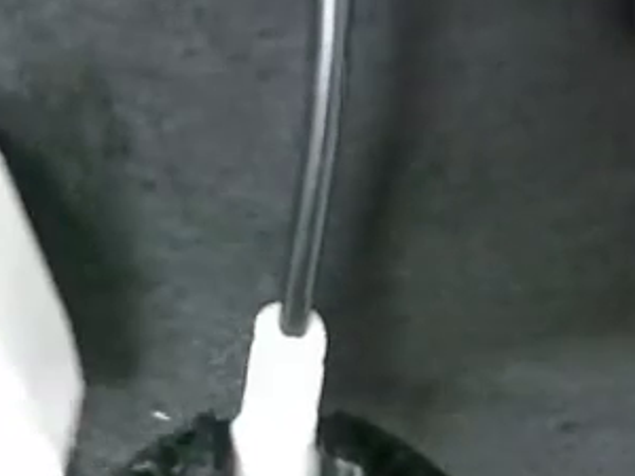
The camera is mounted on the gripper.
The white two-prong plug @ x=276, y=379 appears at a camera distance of 11.9 cm.
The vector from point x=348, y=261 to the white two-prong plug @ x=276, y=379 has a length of 1.7 cm.
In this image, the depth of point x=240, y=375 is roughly 13.1 cm.
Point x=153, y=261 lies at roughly 11.7 cm from the camera.
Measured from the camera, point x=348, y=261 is 11.7 cm away.
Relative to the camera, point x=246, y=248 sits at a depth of 11.5 cm.
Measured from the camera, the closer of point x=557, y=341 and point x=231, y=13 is point x=231, y=13.
